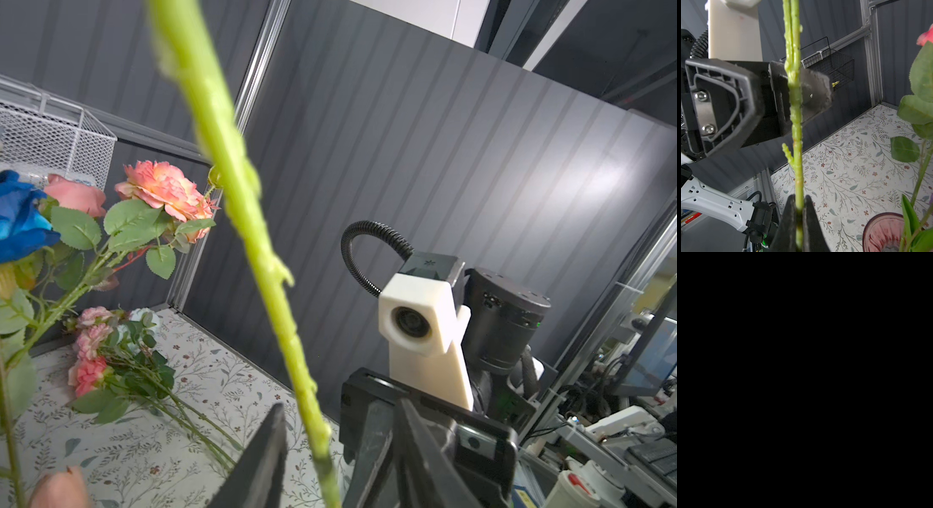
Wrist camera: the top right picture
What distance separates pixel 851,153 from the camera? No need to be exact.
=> 64 centimeters or so.
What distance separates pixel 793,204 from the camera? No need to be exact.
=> 8 centimeters or so.
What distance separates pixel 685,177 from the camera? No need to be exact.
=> 35 centimeters or so.
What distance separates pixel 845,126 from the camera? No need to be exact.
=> 78 centimeters or so.
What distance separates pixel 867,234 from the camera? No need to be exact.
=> 24 centimeters or so.
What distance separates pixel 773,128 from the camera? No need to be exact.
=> 13 centimeters or so.
